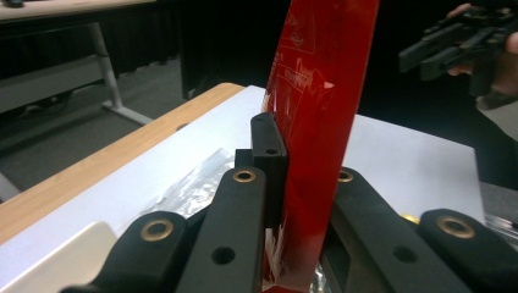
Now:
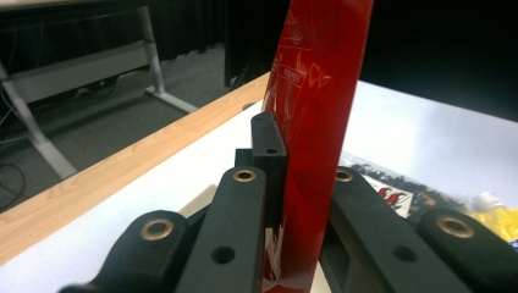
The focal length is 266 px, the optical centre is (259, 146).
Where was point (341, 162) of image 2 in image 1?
hidden
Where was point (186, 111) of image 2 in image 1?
[142, 124]
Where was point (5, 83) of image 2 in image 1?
out of view
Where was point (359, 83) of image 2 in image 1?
hidden
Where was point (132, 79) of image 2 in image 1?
[88, 94]
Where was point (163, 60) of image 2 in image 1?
[121, 73]
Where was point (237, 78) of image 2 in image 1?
[196, 90]
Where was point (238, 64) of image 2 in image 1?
[196, 76]
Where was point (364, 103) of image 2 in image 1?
hidden
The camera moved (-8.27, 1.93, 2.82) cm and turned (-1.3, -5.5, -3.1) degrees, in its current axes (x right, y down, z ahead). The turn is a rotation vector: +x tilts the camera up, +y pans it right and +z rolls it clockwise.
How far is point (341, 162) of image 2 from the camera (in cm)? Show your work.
Match in image 1: hidden, so can't triangulate
Depth: about 38.1 cm
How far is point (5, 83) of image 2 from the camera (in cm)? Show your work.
Match in image 1: out of view, so can't triangulate
Depth: about 118.5 cm
